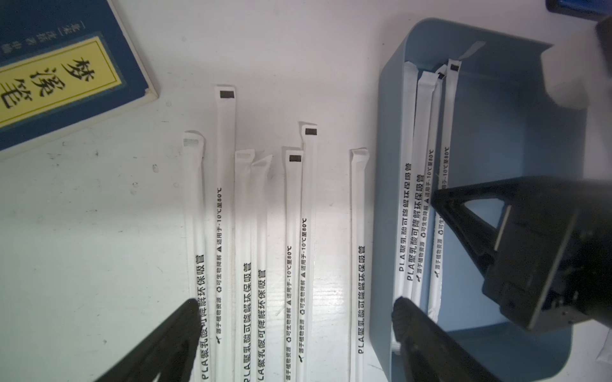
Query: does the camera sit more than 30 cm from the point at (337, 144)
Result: no
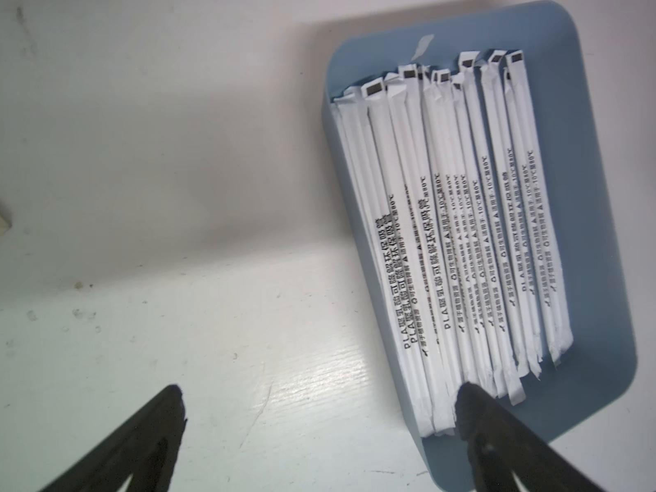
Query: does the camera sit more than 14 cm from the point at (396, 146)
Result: yes
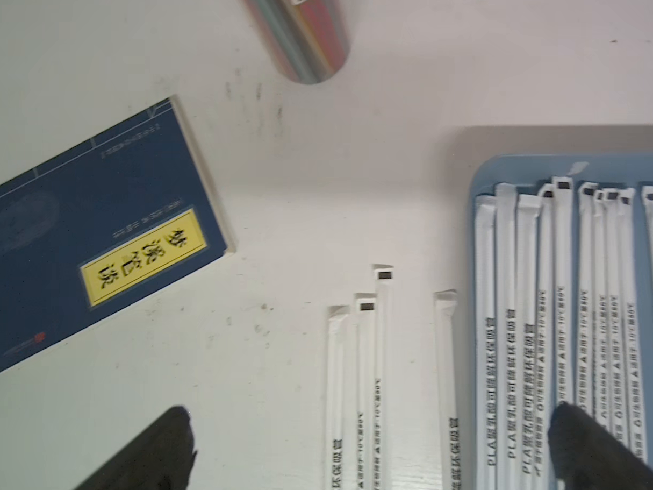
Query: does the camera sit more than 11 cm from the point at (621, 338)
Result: yes
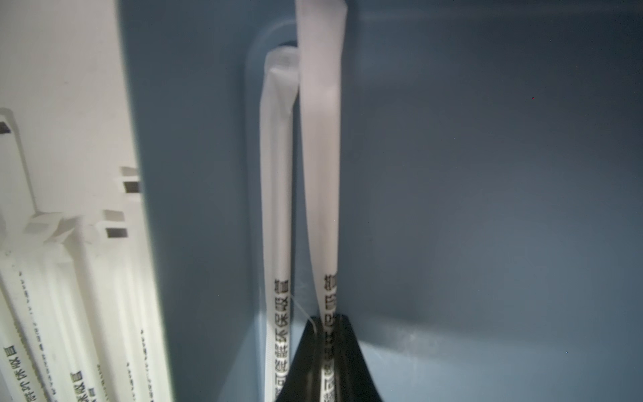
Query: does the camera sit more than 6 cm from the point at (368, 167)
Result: yes
